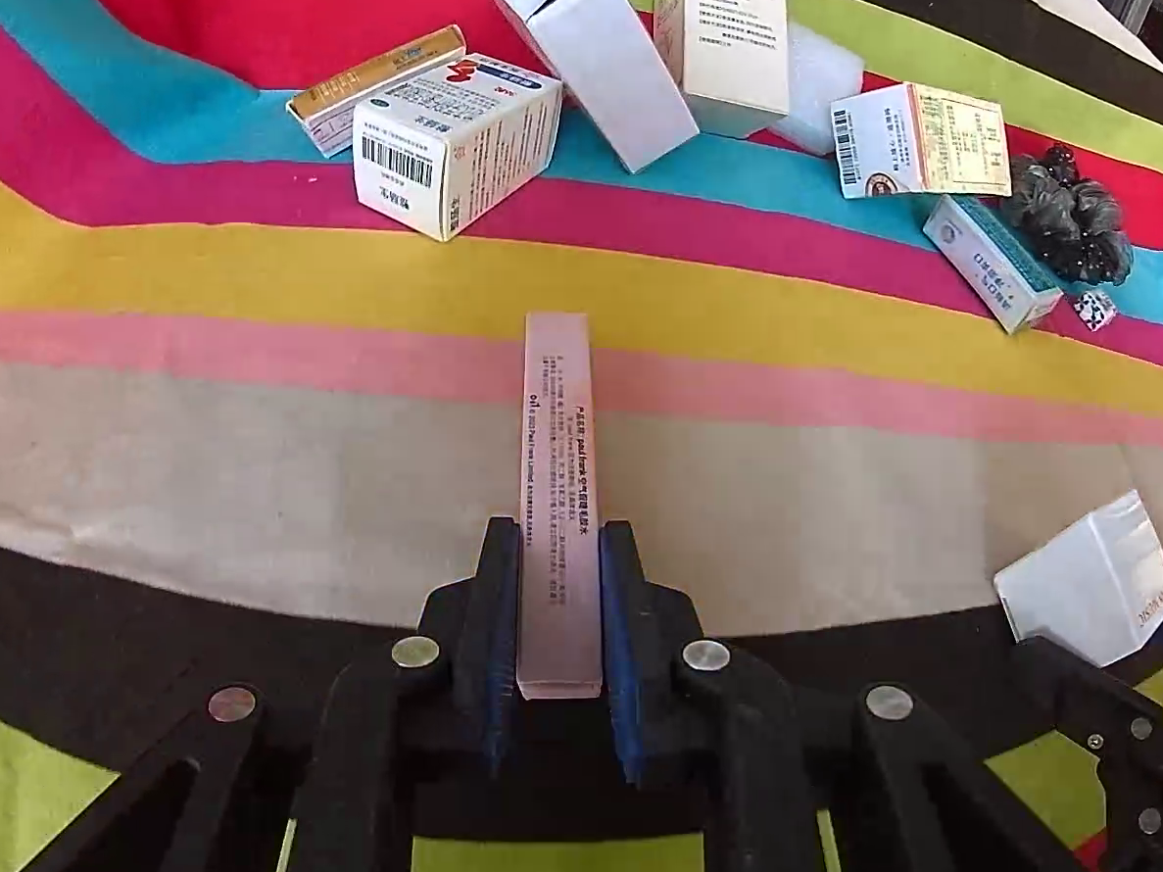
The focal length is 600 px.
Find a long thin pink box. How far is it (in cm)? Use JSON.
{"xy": [557, 449], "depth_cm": 13.0}
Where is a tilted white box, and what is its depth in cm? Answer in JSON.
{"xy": [595, 69], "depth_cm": 18.4}
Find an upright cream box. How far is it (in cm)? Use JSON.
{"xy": [725, 19], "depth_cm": 21.5}
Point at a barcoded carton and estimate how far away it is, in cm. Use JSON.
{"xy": [458, 147], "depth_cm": 16.3}
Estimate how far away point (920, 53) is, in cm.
25.5
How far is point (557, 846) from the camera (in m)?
0.09
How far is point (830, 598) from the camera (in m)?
0.13
